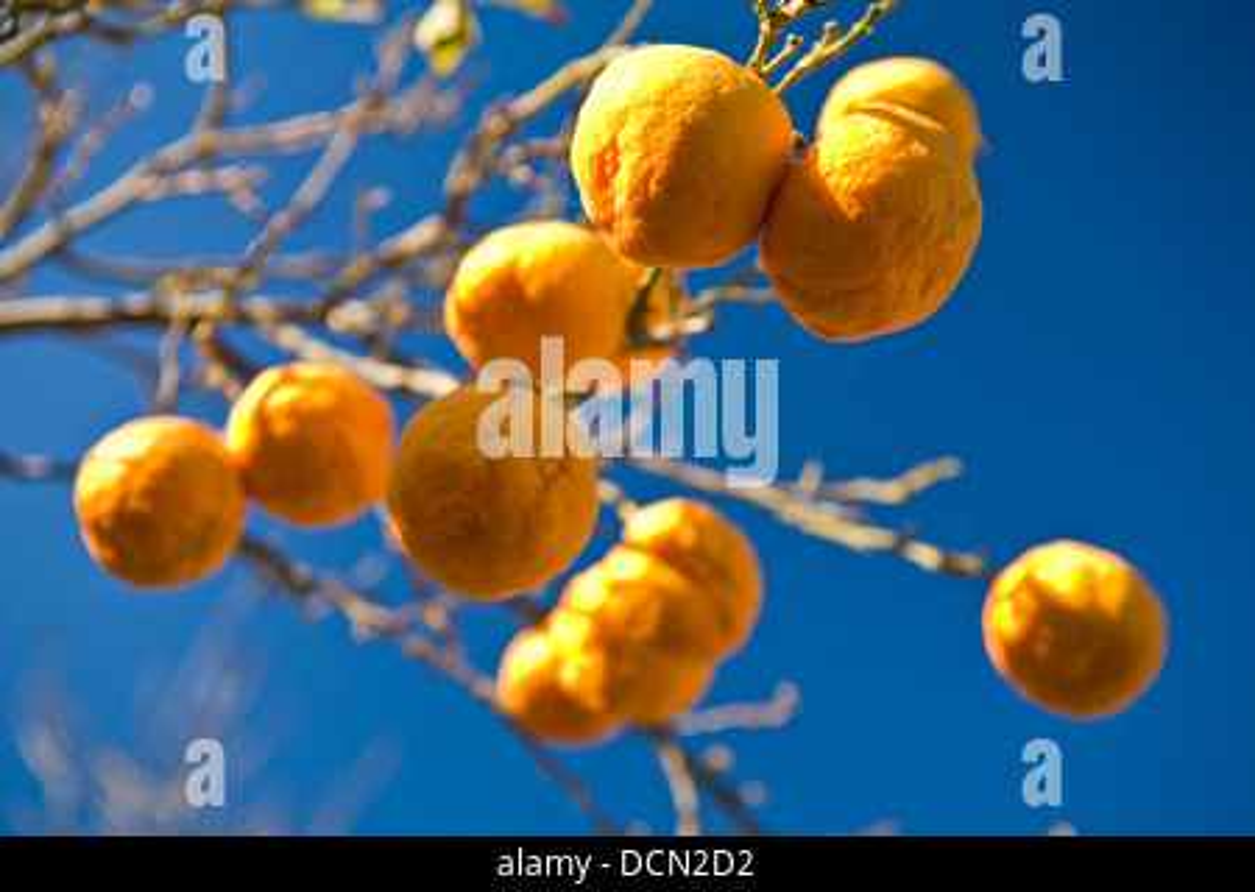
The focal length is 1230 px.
> Which is further into the scene, the spot at pixel (592, 168) or the spot at pixel (1072, 681)? Reply in plain English.
Of the two, the spot at pixel (592, 168) and the spot at pixel (1072, 681), the farther is the spot at pixel (1072, 681).
> From where this photo was taken, how far away is the spot at pixel (149, 478)? A rough figure will do. Reply in plain English.
Looking through the camera, the spot at pixel (149, 478) is about 52 centimetres away.
> Let me check the distance from the spot at pixel (1072, 681) to the orange located at (874, 224). A rough figure will do. Reply in plain English.
The real-world distance between the spot at pixel (1072, 681) and the orange located at (874, 224) is approximately 27 centimetres.
> Let me know the depth of the orange located at (874, 224). A rough figure will do. Reply in plain English.
The range from the camera to the orange located at (874, 224) is 38 centimetres.
> Distance of the spot at pixel (592, 168) relative to the spot at pixel (787, 216)? A rough figure will do. Reply in plain English.
The distance separating the spot at pixel (787, 216) and the spot at pixel (592, 168) is roughly 7 centimetres.
> Range to the spot at pixel (787, 216)? A rough figure will do. Reply in plain English.
The spot at pixel (787, 216) lies at roughly 39 centimetres from the camera.
